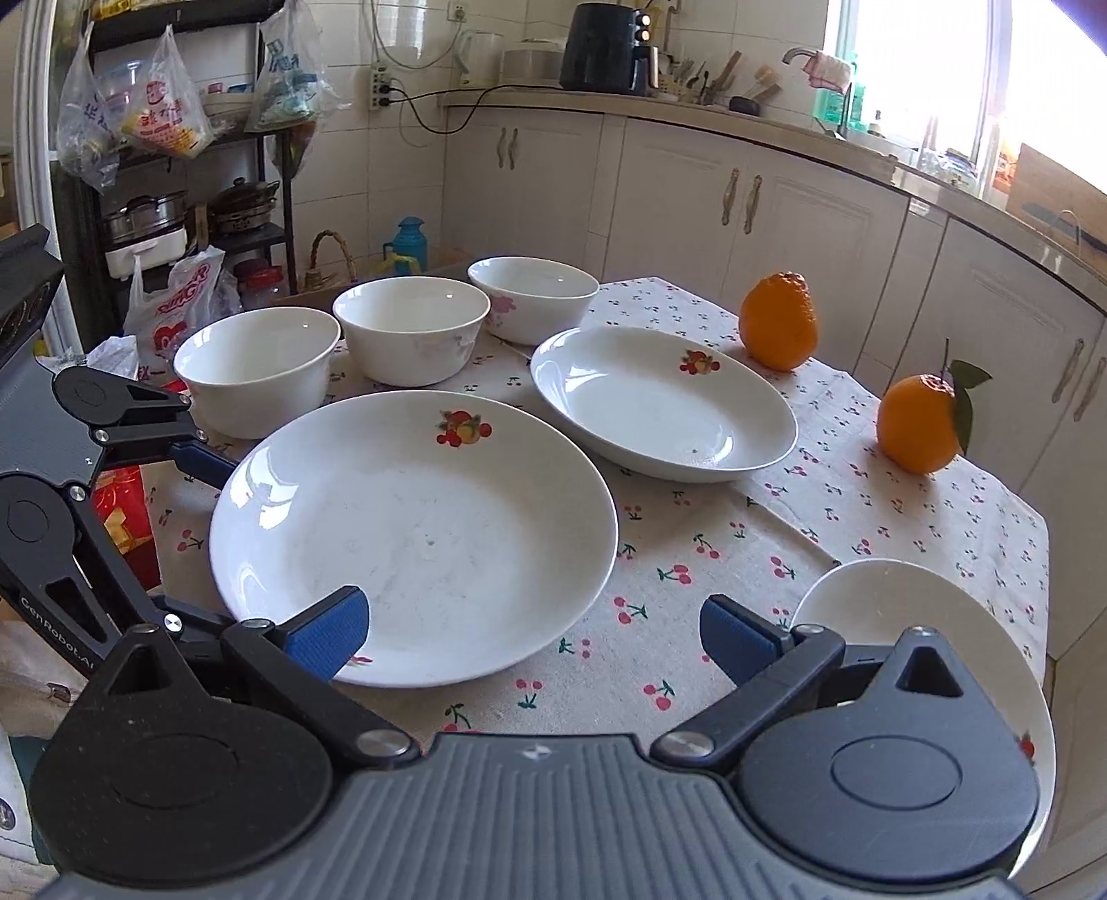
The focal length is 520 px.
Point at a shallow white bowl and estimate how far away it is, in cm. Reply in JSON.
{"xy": [394, 348], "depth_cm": 31.1}
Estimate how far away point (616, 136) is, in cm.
114.7
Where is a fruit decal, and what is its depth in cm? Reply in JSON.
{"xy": [459, 429], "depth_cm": 29.0}
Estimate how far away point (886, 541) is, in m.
0.28
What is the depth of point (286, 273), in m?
1.33
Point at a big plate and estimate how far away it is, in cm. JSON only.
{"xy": [428, 501], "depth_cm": 26.1}
